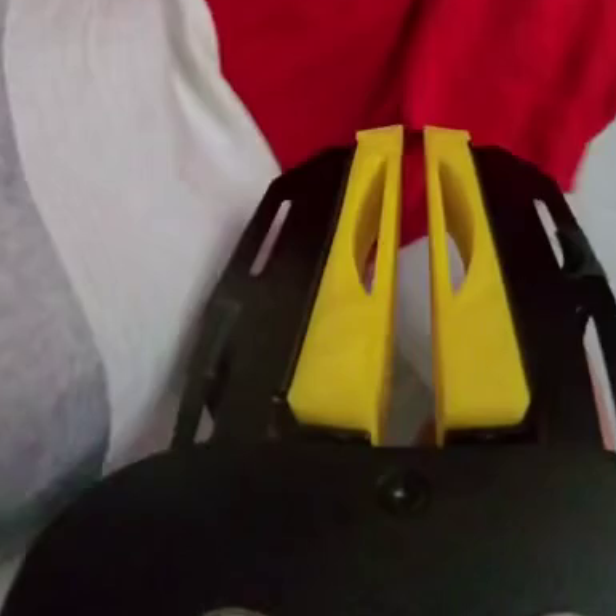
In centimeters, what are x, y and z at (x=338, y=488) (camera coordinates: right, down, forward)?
(0.3, 2.2, 5.6)

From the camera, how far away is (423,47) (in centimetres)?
16.4

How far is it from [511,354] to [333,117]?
0.154 metres

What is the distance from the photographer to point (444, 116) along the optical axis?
17.5cm

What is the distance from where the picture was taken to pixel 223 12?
18.5 centimetres

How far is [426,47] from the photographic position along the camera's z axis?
16.3 centimetres

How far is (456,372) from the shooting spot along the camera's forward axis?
69 millimetres

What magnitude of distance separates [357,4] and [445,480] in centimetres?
19.5

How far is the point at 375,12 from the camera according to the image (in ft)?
0.554

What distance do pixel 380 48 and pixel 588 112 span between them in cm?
10.1

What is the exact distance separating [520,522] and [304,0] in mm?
210

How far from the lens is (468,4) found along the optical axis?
15.4 cm

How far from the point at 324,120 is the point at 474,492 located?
6.89 inches

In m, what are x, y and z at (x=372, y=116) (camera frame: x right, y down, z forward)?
(0.028, -0.084, 0.186)

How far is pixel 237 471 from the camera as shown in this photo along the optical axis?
59 mm

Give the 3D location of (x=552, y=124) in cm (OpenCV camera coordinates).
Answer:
(10.7, -7.5, 16.5)

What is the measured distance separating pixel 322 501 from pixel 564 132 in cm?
18.3

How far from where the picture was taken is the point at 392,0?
16.5 centimetres
